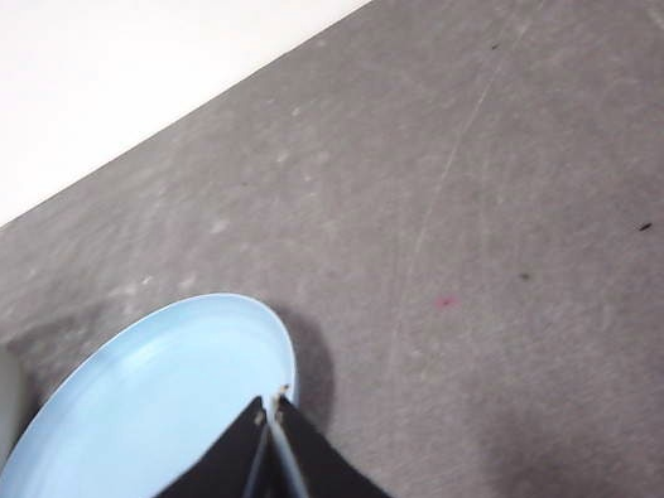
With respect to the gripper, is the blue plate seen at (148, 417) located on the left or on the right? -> To reach the blue plate seen at (148, 417), the hand has to go left.
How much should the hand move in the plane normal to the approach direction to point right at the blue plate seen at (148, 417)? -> Aligning the claw with the blue plate seen at (148, 417) in the gripper frame takes 72 mm left and 116 mm down.
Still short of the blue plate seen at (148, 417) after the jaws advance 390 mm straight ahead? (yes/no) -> No.
